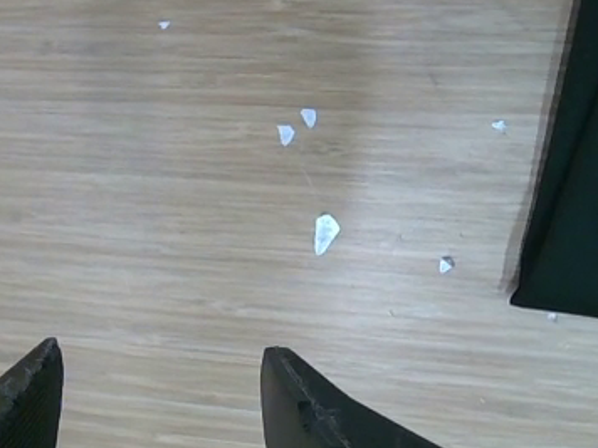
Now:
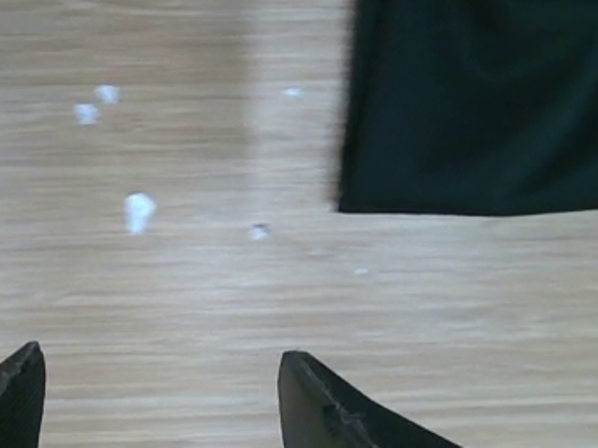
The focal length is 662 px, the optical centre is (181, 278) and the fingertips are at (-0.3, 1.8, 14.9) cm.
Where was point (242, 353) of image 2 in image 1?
[411, 385]
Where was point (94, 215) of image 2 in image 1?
[281, 232]
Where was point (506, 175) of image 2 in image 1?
out of view
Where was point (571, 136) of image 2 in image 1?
out of view
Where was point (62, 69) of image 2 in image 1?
[268, 91]
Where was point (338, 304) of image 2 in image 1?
[522, 347]
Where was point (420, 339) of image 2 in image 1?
out of view
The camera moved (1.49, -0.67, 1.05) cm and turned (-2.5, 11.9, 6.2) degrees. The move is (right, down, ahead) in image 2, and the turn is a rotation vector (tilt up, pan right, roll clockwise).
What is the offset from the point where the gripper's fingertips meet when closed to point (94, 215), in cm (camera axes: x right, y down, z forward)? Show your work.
In image 1: (281, 232)
Lens distortion: small
Without the rotation = (281, 232) rotated by (2.5, -11.9, -6.2) degrees = (136, 200)
Parallax in x = 136 - 94 = 42 px
Pixels from centre = 136 - 181 = -45 px
Depth = (focal length × move right - pixels from centre × move ahead) / parallax = (662 × 1.49 - (-45) × 1.05) / 42 = (986.38 - (-47.25)) / 42 = 1033.63 / 42 = 24.6 cm
Right of the camera = (x - centre x) × depth / focal length = (94 - 181) × 24.6 / 662 = -3.2 cm
Down from the camera = (y - centre y) × depth / focal length = (215 - 278) × 24.6 / 662 = -2.3 cm
From the fingertips = (right, down, depth) - fingertips = (-3.2, -2.3, 24.6) - (-0.3, 1.8, 14.9) = (-2.9, -4.1, 9.7) cm
Between the fingers? no
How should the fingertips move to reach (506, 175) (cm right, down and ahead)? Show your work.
In image 1: out of view, so can't triangulate
Estimated depth ≈ 24.2 cm
Right of the camera = (x - centre x) × depth / focal length = (506 - 181) × 24.2 / 662 = 11.9 cm
Down from the camera = (y - centre y) × depth / focal length = (175 - 278) × 24.2 / 662 = -3.8 cm
From the fingertips = (right, down, depth) - fingertips = (11.9, -3.8, 24.2) - (-0.3, 1.8, 14.9) = (12.2, -5.6, 9.3) cm
Between the fingers? no
